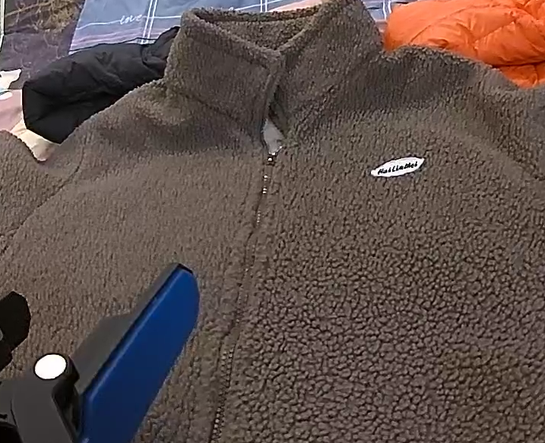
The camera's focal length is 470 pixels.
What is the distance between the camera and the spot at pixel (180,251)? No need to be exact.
33 cm
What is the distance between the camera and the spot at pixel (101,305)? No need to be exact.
29 cm
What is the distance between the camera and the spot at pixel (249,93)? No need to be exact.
44 cm
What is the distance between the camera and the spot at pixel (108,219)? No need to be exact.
38 cm
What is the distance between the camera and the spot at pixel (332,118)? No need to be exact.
43 cm
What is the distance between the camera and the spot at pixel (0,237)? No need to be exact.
37 cm
